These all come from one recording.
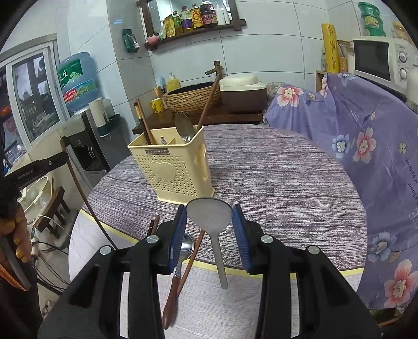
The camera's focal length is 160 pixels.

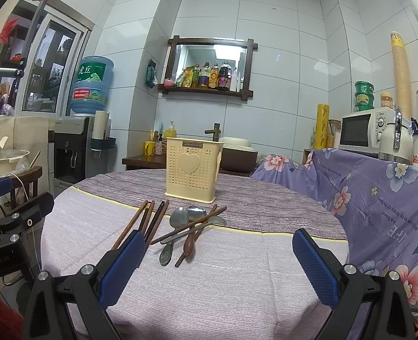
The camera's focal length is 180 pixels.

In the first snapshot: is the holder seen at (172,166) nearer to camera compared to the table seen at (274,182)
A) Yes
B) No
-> A) Yes
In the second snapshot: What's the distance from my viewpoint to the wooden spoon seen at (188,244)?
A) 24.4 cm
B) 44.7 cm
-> A) 24.4 cm
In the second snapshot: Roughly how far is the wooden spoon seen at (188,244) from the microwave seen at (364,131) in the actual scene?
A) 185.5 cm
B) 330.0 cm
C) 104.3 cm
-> C) 104.3 cm
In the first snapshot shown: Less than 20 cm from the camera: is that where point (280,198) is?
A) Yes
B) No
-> B) No
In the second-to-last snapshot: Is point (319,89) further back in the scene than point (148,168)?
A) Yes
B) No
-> A) Yes
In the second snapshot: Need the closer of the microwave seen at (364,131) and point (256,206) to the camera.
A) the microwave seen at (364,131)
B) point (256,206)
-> B) point (256,206)
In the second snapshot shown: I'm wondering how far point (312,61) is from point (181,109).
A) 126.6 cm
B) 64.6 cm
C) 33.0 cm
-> A) 126.6 cm
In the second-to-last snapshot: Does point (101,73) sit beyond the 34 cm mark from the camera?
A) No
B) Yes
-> B) Yes
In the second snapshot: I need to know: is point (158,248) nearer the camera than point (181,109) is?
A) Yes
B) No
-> A) Yes
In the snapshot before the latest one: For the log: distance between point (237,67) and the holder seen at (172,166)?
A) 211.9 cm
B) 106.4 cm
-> B) 106.4 cm
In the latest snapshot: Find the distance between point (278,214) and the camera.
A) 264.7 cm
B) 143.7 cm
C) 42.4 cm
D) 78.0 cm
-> C) 42.4 cm
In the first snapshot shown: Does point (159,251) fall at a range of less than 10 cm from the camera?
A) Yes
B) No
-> A) Yes
